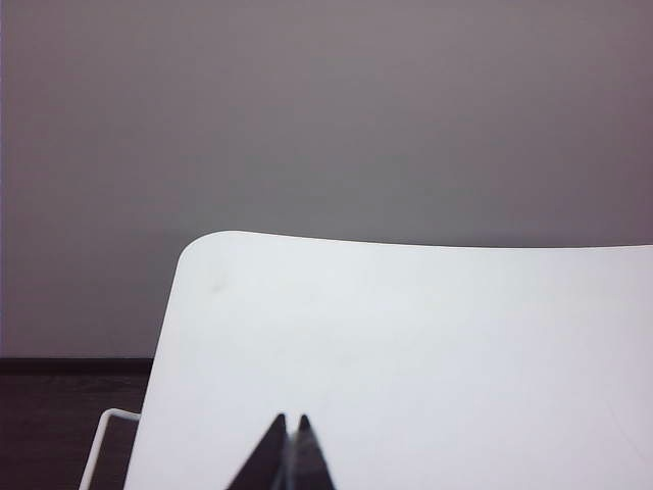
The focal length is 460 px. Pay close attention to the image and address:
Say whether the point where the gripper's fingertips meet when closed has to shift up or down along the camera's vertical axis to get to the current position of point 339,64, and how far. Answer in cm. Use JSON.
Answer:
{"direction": "up", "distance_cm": 31.4}

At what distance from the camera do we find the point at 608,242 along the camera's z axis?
97.2 cm

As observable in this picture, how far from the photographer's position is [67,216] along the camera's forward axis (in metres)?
0.846

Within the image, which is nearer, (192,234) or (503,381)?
(503,381)

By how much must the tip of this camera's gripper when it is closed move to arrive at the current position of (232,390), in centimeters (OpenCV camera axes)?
(-6.4, 6.5, 23.6)

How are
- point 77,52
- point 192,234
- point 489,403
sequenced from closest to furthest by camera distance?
1. point 489,403
2. point 77,52
3. point 192,234

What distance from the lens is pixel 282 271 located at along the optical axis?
44.0 cm

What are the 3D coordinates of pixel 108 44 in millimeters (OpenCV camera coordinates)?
(-324, -289, 666)

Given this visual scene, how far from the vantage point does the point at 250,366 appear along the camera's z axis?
34.9 centimetres

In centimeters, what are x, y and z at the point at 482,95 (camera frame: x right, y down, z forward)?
(23.7, -24.4, 75.1)

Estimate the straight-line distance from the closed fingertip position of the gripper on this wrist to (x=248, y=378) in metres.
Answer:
0.259

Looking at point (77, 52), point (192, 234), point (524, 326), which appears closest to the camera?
point (524, 326)

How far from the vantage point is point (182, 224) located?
0.874 meters

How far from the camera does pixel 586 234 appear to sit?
955mm

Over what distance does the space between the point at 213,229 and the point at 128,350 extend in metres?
0.429

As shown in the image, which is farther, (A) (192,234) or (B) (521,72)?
(A) (192,234)

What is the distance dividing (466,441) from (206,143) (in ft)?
2.054

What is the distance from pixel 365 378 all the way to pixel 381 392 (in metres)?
0.016

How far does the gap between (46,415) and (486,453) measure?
1.039m

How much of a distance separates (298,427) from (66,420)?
934 mm

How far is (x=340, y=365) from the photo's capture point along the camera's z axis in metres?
0.358

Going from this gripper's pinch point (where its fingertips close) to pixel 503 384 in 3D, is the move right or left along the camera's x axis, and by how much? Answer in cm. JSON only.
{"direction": "right", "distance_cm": 13.9}

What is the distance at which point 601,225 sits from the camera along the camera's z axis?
94.2cm

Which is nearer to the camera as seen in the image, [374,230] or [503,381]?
[503,381]

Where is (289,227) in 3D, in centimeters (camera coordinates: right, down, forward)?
(-8.9, -3.7, 89.5)

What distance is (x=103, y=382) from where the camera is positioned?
1.094 m

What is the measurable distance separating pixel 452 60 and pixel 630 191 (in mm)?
463
